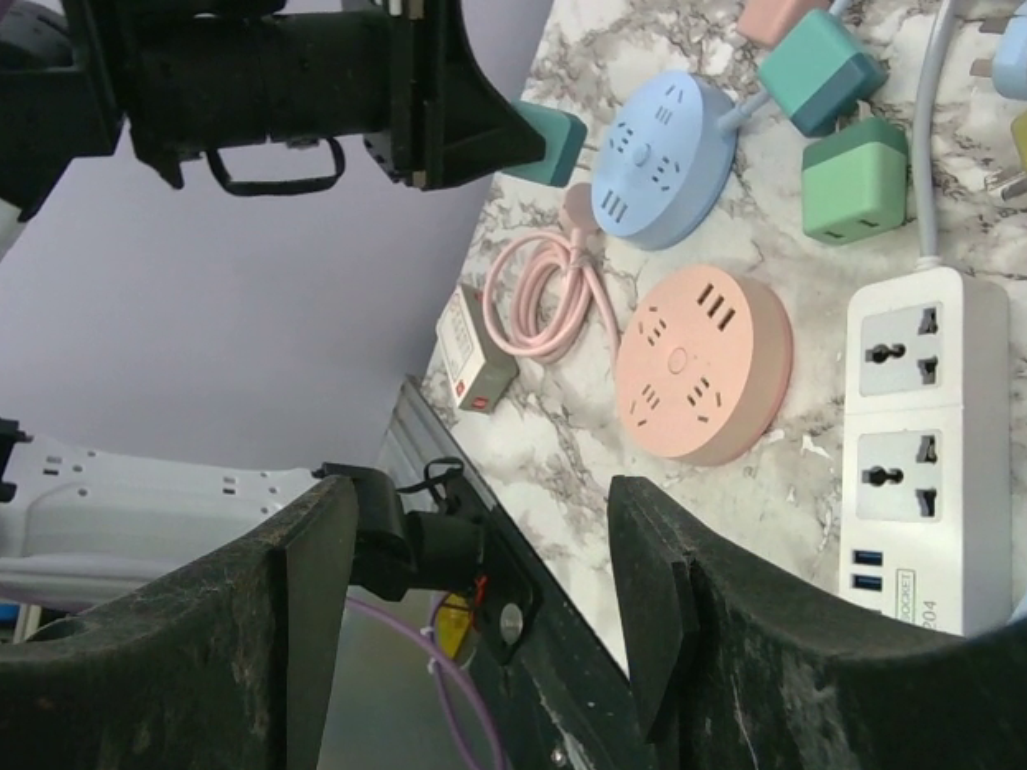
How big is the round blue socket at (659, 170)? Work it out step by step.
True span ≈ 10.2 cm
Opposite edges: (627, 240), (702, 80)
Apparent span = √((702 − 627)² + (240 − 80)²) = 177 px
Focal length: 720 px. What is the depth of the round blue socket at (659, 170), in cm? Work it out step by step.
Depth = focal length × true span / apparent span = 720 × 10.2 / 177 = 41.5 cm
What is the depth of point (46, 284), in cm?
65.2
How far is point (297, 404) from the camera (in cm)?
79.4
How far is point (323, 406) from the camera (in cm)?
80.8
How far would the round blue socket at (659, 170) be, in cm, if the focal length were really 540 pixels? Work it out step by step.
Depth = focal length × true span / apparent span = 540 × 10.2 / 177 = 31.1 cm
